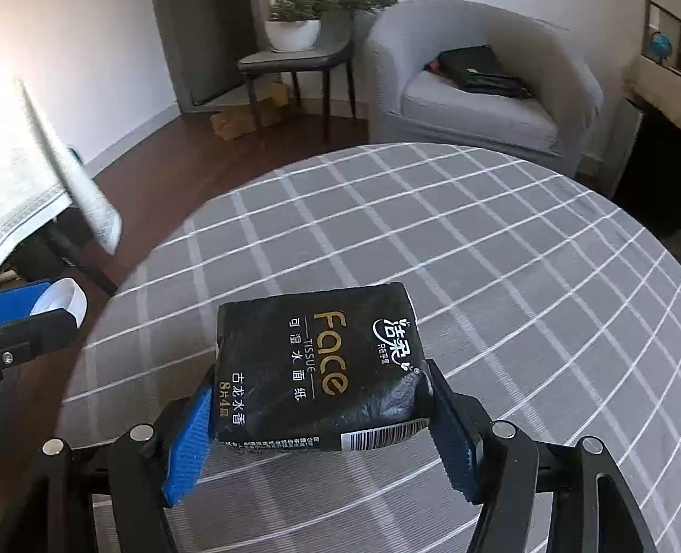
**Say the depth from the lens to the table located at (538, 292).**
Approximately 175 mm

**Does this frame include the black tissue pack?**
Yes

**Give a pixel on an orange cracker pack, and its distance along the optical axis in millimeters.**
Can't see any orange cracker pack

